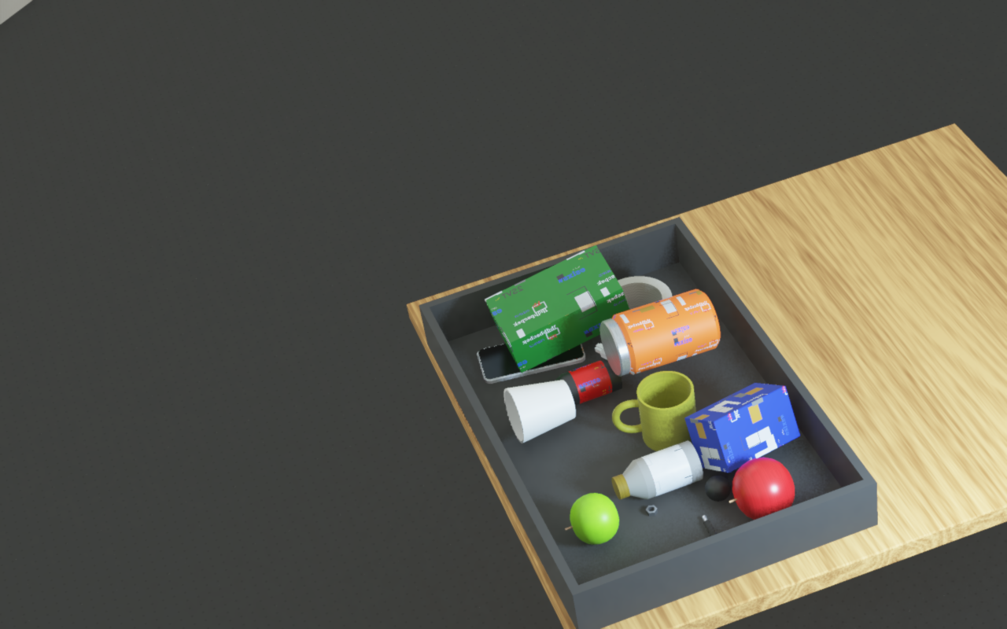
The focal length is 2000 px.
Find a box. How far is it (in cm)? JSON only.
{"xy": [743, 427], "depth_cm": 253.0}
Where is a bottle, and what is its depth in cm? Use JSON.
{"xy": [659, 472], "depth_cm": 253.7}
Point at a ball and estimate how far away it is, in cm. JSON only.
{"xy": [717, 488], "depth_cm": 252.7}
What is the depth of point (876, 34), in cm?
459.8
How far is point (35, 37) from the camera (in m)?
5.12
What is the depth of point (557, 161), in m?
4.40
